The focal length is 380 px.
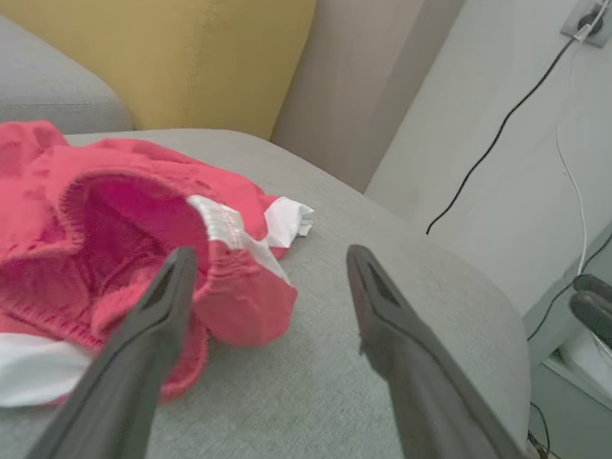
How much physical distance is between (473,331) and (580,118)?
66.7 cm

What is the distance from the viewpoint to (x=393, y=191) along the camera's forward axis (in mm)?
1051

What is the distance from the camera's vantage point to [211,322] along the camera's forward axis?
15.5cm

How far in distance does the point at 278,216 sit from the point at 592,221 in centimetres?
81.0

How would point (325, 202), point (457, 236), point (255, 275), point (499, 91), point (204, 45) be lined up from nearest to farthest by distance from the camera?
point (255, 275) → point (325, 202) → point (204, 45) → point (499, 91) → point (457, 236)

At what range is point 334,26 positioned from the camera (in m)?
0.759

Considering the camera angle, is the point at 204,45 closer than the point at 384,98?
Yes

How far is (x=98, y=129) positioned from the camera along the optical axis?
584 mm

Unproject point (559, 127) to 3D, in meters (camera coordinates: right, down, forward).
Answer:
(0.526, -0.212, 0.824)

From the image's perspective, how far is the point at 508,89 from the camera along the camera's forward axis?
85.5cm

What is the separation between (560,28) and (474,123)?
0.234 meters

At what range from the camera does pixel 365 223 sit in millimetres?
467

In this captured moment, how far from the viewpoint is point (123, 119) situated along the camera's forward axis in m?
0.623

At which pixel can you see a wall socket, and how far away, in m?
(595, 17), 0.726 m

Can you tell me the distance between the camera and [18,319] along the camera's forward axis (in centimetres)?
14.5

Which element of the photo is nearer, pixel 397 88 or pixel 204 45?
pixel 204 45

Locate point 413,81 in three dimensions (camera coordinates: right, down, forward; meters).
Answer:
(0.242, -0.338, 0.881)

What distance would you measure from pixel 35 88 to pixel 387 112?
0.672 m
